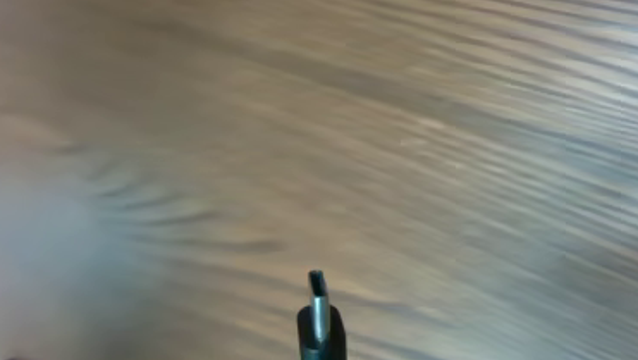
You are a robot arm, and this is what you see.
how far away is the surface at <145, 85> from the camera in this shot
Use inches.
I'd estimate 13.2 inches.
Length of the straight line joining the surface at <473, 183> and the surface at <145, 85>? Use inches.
Approximately 8.1 inches.
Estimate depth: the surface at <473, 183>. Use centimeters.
22.6 centimeters.
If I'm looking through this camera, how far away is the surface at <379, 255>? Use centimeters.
I'd estimate 25.3 centimeters.
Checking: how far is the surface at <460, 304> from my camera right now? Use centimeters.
The depth is 23.2 centimeters.
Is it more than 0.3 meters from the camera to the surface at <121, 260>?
Yes.
